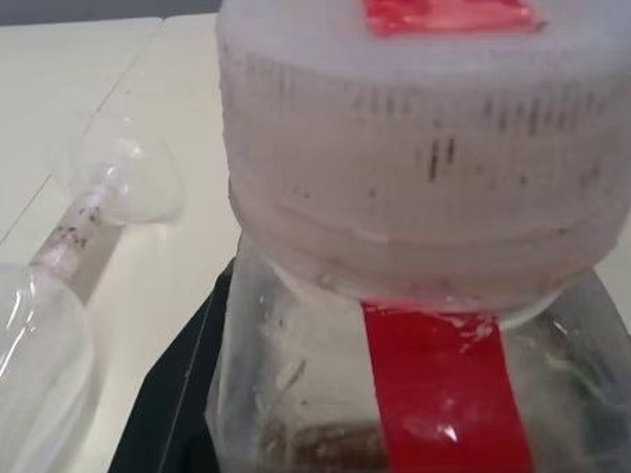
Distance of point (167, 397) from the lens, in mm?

About 67 millimetres

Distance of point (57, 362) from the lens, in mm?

About 243 millimetres

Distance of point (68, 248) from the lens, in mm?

About 287 millimetres

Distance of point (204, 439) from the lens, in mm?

About 64 millimetres

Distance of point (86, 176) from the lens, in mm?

About 357 millimetres

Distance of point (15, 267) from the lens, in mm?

About 264 millimetres

